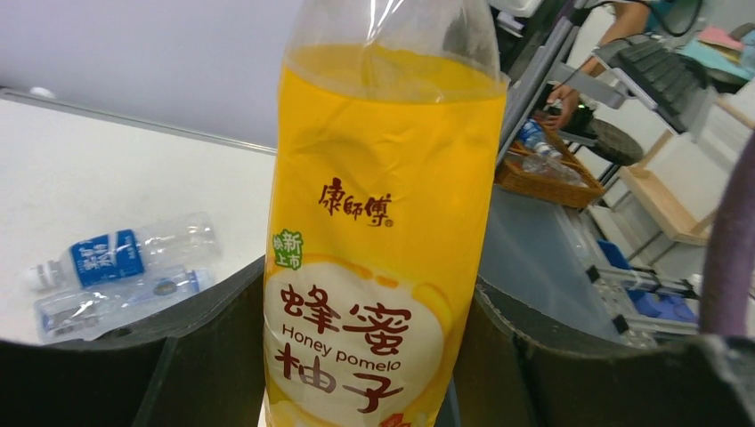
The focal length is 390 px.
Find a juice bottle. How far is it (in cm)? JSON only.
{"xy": [394, 84], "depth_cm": 7.3}
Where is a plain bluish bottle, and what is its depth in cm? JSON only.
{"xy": [114, 257], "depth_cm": 47.3}
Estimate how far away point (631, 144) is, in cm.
173.0
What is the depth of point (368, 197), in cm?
7.7
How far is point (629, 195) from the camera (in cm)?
239.6
